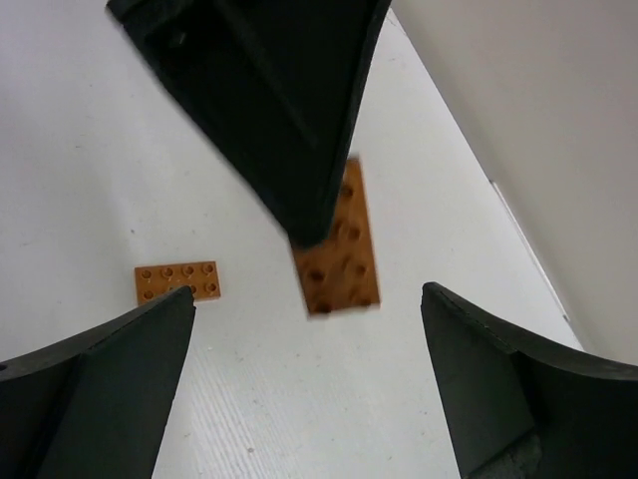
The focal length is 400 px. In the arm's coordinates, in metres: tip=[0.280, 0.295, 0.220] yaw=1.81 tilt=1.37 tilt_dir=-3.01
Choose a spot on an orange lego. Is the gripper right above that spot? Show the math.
Orange lego: pixel (154, 279)
Spot straight below the gripper: (301, 297)
Error right in the picture ≈ -0.044 m
Error up in the picture ≈ 0.063 m
Picture right, in the arm's axes = (cos(yaw), sin(yaw)) = (cos(1.81), sin(1.81)) = (-0.237, 0.972)
Picture up, in the arm's axes = (-sin(yaw), cos(yaw)) = (-0.972, -0.237)
Move = error right × picture right + error up × picture up = -0.044 × (-0.237, 0.972) + 0.063 × (-0.972, -0.237) = (-0.051, -0.058) m
Goal = tip + move = (0.280, 0.295) + (-0.051, -0.058) = (0.229, 0.237) m
Length of the move = √((-0.051)² + (-0.058)²) = 0.077 m
Lined up (within 0.02 m)? 0.077 ≥ 0.02, so no
